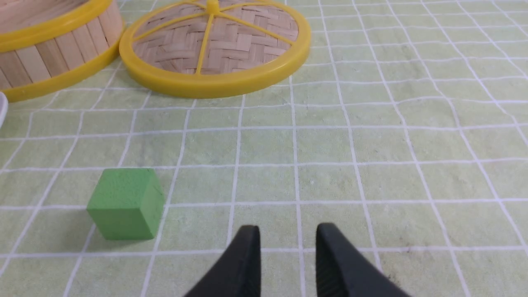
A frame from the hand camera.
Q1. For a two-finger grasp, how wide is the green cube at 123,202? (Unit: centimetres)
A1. Roughly 5.2 cm

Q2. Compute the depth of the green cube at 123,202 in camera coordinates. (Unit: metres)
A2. Roughly 0.238 m

